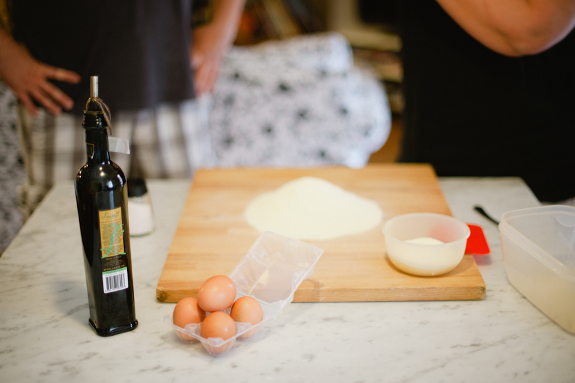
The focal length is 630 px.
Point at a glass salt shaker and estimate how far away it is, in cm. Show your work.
Location: (139, 208)
Edges: (136, 178), (142, 234)
Size in the image = √((142 − 136)² + (234 − 178)²) = 56 px
Physical size ≈ 8.6 cm
Distance = focal length × physical size ÷ size in the image = 630 × 8.6 ÷ 56 = 96.8 cm
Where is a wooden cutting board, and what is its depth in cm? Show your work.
Location: (342, 256)
Edges: (176, 230), (473, 258)
Size in the image = √((473 − 176)² + (258 − 230)²) = 298 px
Physical size ≈ 43.6 cm
Distance = focal length × physical size ÷ size in the image = 630 × 43.6 ÷ 298 = 92.2 cm
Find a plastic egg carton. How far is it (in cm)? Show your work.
Location: (262, 285)
Edges: (189, 343), (305, 243)
Size in the image = √((305 − 189)² + (343 − 243)²) = 153 px
Physical size ≈ 20.1 cm
Distance = focal length × physical size ÷ size in the image = 630 × 20.1 ÷ 153 = 82.8 cm
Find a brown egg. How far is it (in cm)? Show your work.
Location: (187, 315)
Edges: (183, 339), (191, 297)
Size in the image = √((191 − 183)² + (339 − 297)²) = 43 px
Physical size ≈ 5.0 cm
Distance = focal length × physical size ÷ size in the image = 630 × 5.0 ÷ 43 = 73.3 cm
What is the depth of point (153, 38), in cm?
125.7
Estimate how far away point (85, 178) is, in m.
0.68
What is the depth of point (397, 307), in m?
0.80
